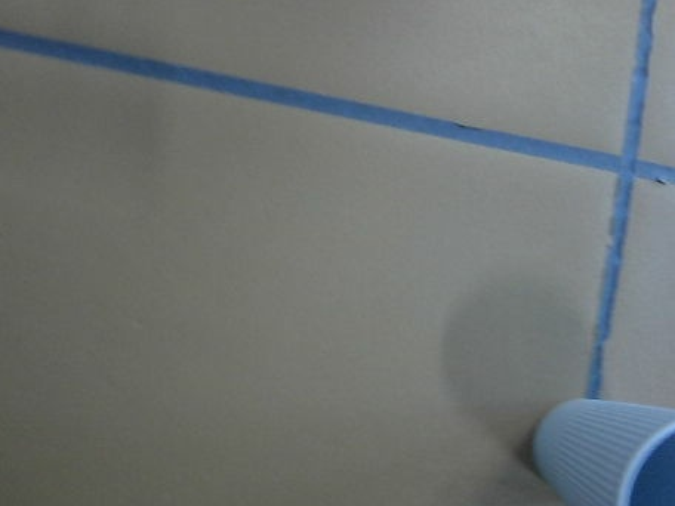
- Estimate the camera's range to the spot at (299, 460). I need it in centimeters.
- 37.5 centimetres.
- Could you estimate how far the spot at (450, 8) is from the camera (centimeters)?
- 39.4 centimetres.
- Depth of the spot at (481, 367) from the viewer (centimeters)?
- 39.2 centimetres.
- From this vantage point, how far off is the spot at (191, 159) (centimeters)?
- 37.0 centimetres.
- Need depth of the spot at (638, 215) from the camera. I need it in centimeters.
- 40.9 centimetres.
- What is the distance between the camera and the spot at (339, 343) (centimeters)?
- 38.0 centimetres.
- the depth at the spot at (314, 453) (centimeters)?
- 37.6 centimetres.
